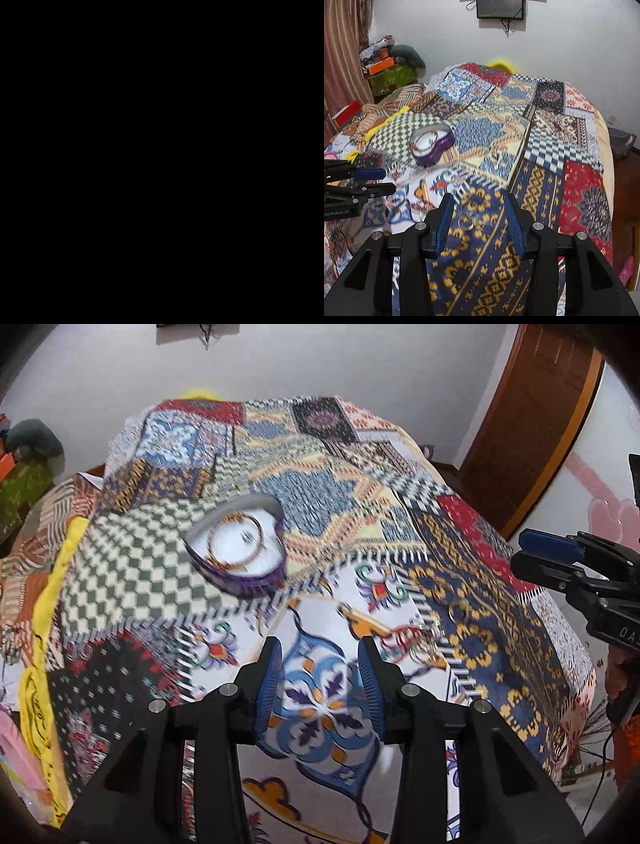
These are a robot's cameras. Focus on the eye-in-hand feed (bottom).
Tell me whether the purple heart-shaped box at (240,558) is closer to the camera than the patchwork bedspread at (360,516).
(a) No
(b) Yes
b
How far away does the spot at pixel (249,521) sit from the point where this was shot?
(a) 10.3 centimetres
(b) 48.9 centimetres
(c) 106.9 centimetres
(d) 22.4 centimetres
d
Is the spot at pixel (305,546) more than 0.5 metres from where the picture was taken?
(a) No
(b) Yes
a
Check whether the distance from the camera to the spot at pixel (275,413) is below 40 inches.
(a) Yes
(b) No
a
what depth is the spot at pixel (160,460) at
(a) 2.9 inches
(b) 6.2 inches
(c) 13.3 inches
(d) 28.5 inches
c
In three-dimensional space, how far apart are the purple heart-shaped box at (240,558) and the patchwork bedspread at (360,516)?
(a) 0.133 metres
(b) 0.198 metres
a
